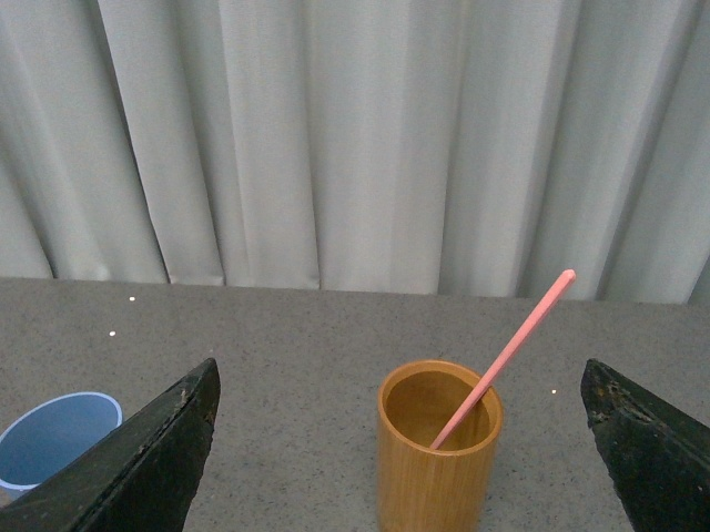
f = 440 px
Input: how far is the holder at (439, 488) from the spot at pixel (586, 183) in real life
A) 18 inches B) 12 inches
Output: A)
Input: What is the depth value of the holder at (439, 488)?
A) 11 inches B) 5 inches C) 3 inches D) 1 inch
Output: A)
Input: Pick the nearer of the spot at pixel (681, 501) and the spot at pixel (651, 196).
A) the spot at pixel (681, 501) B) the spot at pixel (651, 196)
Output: A)
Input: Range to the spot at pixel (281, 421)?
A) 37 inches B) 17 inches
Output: B)
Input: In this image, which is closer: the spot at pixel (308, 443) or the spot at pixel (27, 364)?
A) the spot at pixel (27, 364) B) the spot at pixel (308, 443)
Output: B)
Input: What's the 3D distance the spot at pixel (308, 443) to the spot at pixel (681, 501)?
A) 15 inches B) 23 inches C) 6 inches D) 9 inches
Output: A)
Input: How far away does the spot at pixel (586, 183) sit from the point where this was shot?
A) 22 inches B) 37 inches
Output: A)
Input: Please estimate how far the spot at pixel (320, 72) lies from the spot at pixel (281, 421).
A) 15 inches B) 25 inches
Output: A)
